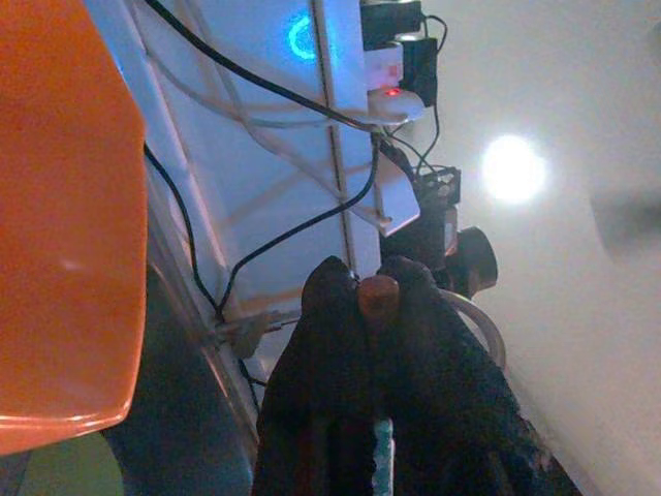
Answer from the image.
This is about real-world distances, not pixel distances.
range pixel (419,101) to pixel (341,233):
17.8 cm
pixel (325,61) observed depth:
39.0 cm
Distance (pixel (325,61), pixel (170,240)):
23.5 cm
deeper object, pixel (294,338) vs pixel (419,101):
Pixel (419,101)
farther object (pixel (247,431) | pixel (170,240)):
Pixel (247,431)
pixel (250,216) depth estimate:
49.1 cm
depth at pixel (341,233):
52.3 cm
